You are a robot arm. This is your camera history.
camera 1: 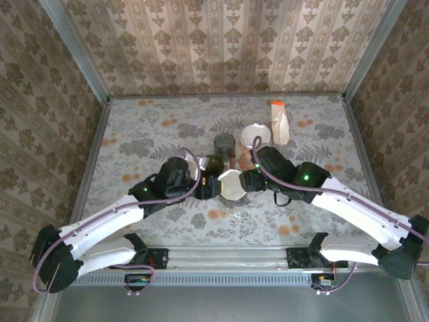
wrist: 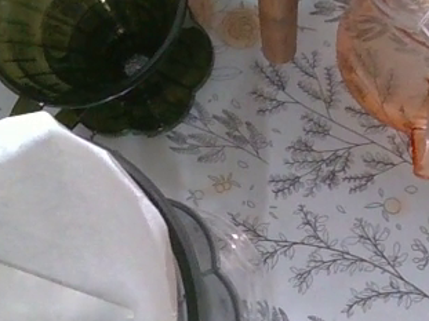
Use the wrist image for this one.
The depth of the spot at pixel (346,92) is 12.1 inches.
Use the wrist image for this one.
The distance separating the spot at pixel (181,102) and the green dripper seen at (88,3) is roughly 3.0 inches.
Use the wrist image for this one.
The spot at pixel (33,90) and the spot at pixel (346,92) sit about 6.6 inches from each other.
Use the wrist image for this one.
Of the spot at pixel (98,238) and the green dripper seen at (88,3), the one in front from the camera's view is the spot at pixel (98,238).
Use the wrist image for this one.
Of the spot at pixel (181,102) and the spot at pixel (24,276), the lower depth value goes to the spot at pixel (24,276).
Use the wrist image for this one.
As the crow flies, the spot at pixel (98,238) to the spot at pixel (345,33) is 8.4 inches.
